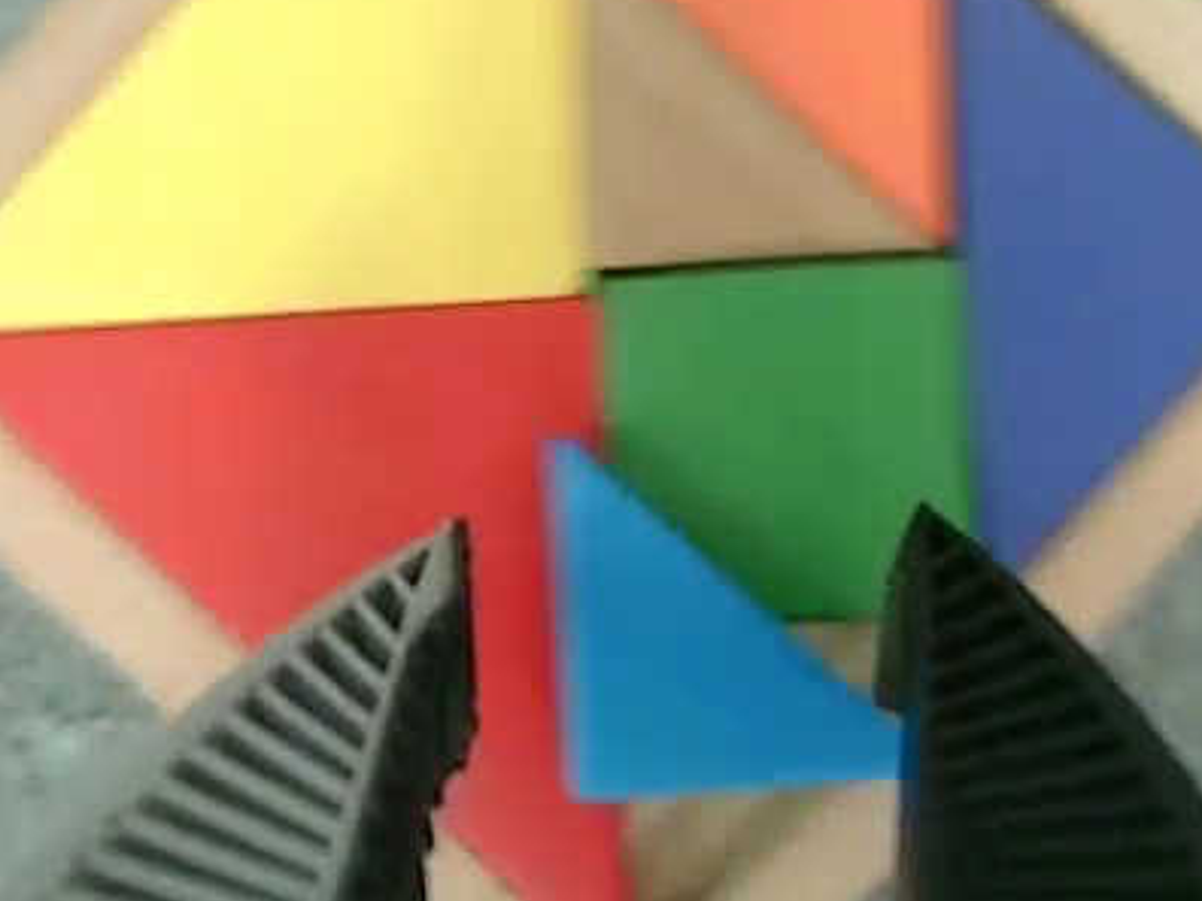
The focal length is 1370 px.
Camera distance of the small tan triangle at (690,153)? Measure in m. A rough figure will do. Approximately 0.13 meters.
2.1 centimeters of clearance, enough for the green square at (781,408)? No.
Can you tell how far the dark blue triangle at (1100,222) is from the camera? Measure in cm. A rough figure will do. Approximately 13 centimeters.
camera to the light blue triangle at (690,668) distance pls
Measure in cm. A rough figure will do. Approximately 13 centimeters.
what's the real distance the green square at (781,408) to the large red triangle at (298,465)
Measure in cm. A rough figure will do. Approximately 5 centimeters.
